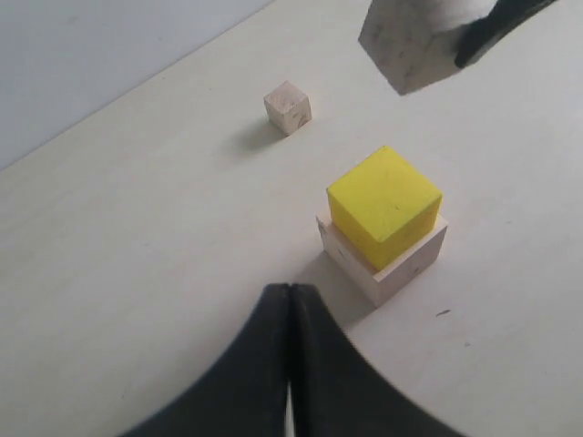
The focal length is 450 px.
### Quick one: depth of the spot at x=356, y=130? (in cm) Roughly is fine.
53

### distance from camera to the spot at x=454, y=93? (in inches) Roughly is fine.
21

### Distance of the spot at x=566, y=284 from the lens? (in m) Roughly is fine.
0.41

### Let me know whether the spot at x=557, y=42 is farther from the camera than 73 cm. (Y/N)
N

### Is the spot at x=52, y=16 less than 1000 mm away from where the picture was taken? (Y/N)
Y

